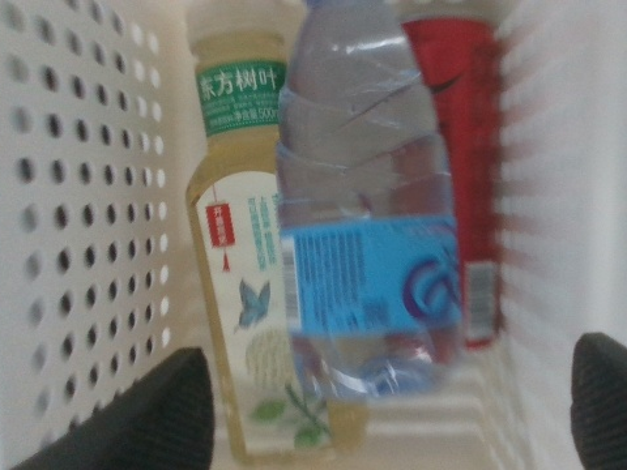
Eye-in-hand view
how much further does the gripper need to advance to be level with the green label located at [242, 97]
Estimated 156 millimetres.

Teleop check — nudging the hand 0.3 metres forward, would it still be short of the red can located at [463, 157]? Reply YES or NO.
NO

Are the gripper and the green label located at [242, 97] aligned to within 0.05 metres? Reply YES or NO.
NO

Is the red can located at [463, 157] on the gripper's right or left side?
right

